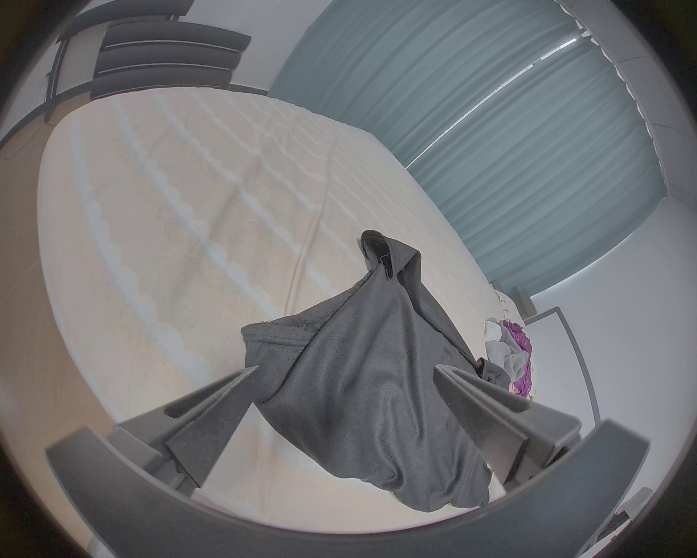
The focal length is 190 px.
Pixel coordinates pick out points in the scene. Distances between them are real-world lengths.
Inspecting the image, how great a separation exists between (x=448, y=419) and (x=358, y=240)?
315mm

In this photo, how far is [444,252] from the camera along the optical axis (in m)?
0.64

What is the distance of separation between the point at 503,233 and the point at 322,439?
72.22 inches

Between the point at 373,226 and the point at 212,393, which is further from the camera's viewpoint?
the point at 373,226

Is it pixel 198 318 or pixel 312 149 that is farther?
pixel 312 149

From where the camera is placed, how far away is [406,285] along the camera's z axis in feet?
1.00

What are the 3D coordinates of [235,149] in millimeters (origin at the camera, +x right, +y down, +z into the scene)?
(-163, -187, 214)

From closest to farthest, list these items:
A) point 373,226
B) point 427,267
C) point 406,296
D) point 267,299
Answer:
point 267,299 < point 406,296 < point 373,226 < point 427,267

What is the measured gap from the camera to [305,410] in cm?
11.9

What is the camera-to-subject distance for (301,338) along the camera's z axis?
0.16 m

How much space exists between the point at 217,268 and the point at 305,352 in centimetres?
10.4

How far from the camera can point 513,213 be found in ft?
3.79

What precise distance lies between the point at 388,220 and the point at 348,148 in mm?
319

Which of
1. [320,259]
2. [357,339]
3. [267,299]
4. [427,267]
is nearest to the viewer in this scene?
[267,299]

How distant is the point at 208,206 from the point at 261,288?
0.338ft

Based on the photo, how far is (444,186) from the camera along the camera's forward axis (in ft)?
4.27

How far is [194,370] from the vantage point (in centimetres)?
10.0

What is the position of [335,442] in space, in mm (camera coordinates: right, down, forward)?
(-10, 133, 123)

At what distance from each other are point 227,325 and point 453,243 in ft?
3.33

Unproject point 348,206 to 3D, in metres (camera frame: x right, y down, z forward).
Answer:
(0.001, -0.133, 0.330)

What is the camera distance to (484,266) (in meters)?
1.51

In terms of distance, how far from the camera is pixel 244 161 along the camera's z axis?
0.21 metres

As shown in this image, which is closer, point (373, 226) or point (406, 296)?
point (406, 296)
